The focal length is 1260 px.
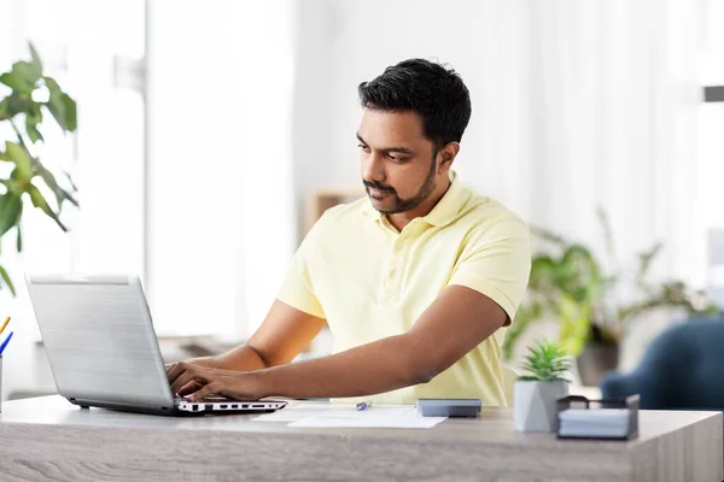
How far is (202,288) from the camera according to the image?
5375 millimetres

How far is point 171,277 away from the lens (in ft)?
17.3

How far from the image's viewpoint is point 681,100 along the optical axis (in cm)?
598

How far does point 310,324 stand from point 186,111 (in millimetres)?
3001

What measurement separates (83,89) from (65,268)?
746 millimetres

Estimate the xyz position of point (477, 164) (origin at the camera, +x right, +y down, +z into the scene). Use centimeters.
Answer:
(57, -38, 624)

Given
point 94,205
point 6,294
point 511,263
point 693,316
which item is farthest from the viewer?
point 693,316

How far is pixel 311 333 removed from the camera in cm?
256

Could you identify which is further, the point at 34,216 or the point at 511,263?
the point at 34,216

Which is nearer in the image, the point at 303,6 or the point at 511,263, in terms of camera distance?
the point at 511,263

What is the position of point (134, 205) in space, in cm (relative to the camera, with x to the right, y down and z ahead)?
(-93, -15, 513)

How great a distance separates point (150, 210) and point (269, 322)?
9.37 feet

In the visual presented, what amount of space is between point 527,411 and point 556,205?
15.1ft

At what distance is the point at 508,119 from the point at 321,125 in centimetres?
99

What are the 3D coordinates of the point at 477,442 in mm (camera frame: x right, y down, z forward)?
(143, 251, 1560)

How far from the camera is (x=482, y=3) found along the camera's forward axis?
6270 mm

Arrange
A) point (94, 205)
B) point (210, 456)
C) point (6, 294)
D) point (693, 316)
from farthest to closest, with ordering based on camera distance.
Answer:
point (693, 316), point (94, 205), point (6, 294), point (210, 456)

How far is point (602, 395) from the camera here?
15.7ft

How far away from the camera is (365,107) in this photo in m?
2.37

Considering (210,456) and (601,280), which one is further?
(601,280)

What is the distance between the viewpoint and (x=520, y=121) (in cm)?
615

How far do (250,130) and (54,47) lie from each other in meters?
1.30

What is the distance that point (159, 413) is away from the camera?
193cm
